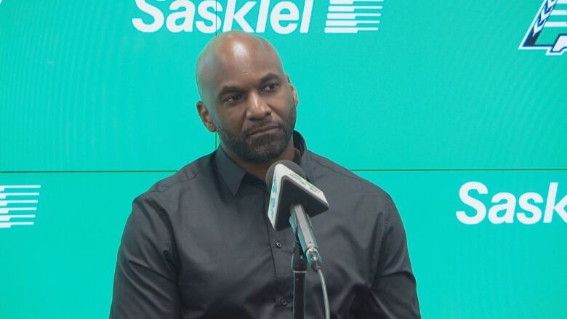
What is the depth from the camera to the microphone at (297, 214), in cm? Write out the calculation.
Edges: (280, 160), (316, 269)
Actual size across the view ~ 16.1 cm
Size in pixels = sqrt((316 - 280)**2 + (269 - 160)**2) = 115 px
Focal length ~ 1420 px
Depth = focal length * actual size / size in pixels = 1420 * 16.1 / 115 = 198.8 cm
